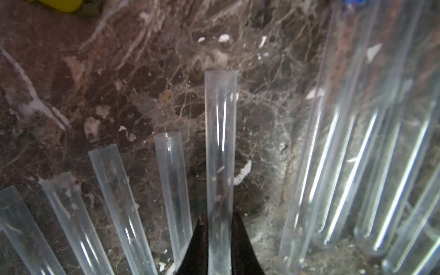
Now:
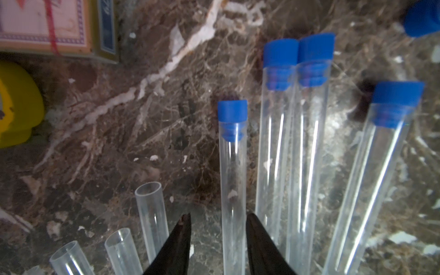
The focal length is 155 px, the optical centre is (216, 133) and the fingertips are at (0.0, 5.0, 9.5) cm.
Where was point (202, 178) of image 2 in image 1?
[279, 70]
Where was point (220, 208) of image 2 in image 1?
[295, 114]
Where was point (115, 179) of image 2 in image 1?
[171, 65]
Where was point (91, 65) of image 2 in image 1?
out of view
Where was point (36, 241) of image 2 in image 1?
[71, 141]
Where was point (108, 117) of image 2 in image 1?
out of view
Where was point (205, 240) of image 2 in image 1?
[268, 155]
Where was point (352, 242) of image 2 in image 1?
out of view
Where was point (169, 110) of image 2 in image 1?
out of view
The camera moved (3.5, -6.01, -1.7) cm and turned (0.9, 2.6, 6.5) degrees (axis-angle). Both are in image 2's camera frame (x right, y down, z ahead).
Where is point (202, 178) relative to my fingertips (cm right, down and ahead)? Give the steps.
Match in image 1: (279, 70)
Lens distortion: small
Corrected for the turn = (279, 70) rotated by (-0.9, -2.6, -6.5) degrees = (263, 68)
Disparity in y = 68 − 178 = -110 px
Pixels from centre = 68 − 133 = -65 px
Depth = (focal length × move down − pixels from centre × move ahead) / disparity = (155 × (-6.01) − (-65) × (-1.7)) / (-110) = (-931.55 − 110.5) / (-110) = -1042.05 / (-110) = 9.5 cm
Right of the camera ≈ -0.9 cm
Down from the camera ≈ 2.6 cm
Offset = (right, down, depth) − fingertips = (-0.9, 2.6, 9.5) − (0.0, 5.0, 9.5) = (-0.9, -2.4, 0.0) cm
Between the fingers? no
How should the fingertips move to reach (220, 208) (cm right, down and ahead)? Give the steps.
Match in image 1: (295, 114)
Lens distortion: small
Corrected for the turn = (295, 114) rotated by (-0.9, -2.6, -6.5) degrees = (284, 109)
Disparity in y = 109 − 208 = -99 px
Pixels from centre = 109 − 133 = -24 px
Depth = (focal length × move down − pixels from centre × move ahead) / disparity = (155 × (-6.01) − (-24) × (-1.7)) / (-99) = (-931.55 − 40.8) / (-99) = -972.35 / (-99) = 9.8 cm
Right of the camera ≈ 0.3 cm
Down from the camera ≈ 4.5 cm
Offset = (right, down, depth) − fingertips = (0.3, 4.5, 9.8) − (0.0, 5.0, 9.5) = (0.3, -0.5, 0.3) cm
Between the fingers? maybe
